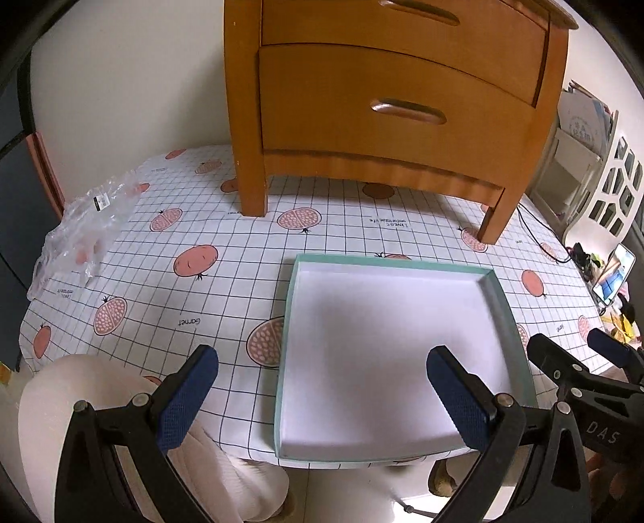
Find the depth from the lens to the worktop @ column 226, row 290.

30.0 cm

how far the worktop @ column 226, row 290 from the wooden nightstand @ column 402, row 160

29.1 cm

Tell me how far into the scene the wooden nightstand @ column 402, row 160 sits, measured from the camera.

30.0 cm

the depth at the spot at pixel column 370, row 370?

24.5 cm

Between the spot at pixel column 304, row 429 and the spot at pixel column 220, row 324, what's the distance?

15.0 cm

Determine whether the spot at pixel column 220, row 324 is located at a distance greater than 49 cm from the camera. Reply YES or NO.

NO

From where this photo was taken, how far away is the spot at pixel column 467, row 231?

40.9 cm

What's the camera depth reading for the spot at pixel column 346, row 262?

32.1 cm

